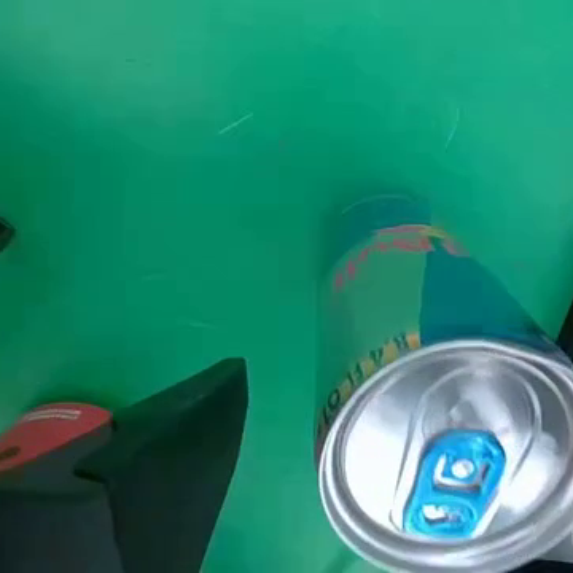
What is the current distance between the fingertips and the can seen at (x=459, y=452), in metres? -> It measures 0.022 metres.
